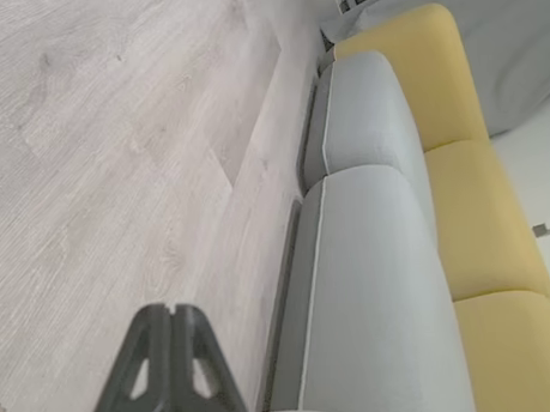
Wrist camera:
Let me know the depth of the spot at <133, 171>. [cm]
roughly 103.0 cm
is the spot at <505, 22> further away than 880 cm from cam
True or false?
false
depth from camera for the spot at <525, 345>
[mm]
roughly 1884 mm
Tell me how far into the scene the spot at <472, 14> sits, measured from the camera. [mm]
roughly 3680 mm
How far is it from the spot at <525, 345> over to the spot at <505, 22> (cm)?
roughly 238.8 cm
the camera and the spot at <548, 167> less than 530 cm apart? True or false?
true
